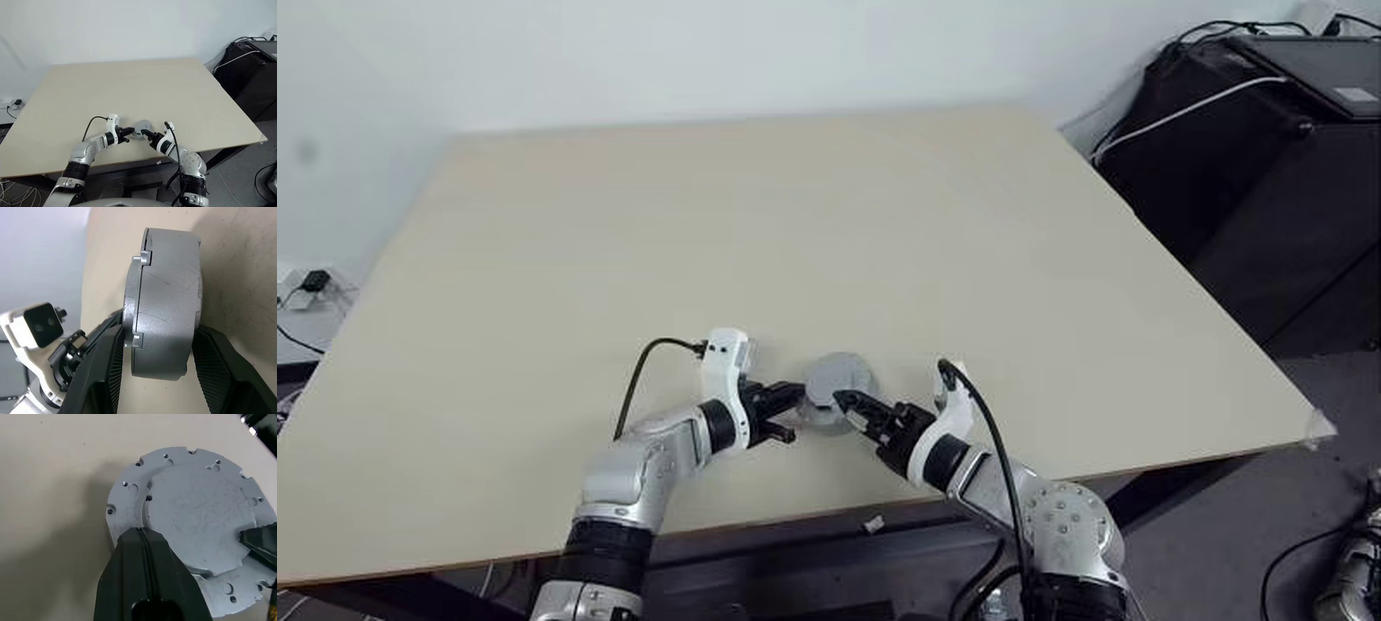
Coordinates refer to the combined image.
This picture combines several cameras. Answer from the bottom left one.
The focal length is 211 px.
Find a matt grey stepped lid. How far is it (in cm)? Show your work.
Position in the image: (201, 511)
Edge pixels: (125, 469), (275, 576)
Apparent size = √((275 - 125)² + (576 - 469)²) = 184 px
Real size ≈ 9.9 cm
Depth = focal length × real size / apparent size = 211 × 9.9 / 184 = 11.4 cm
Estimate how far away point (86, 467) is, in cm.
15.7
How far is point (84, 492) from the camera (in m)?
0.147
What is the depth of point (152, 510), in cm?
10.8
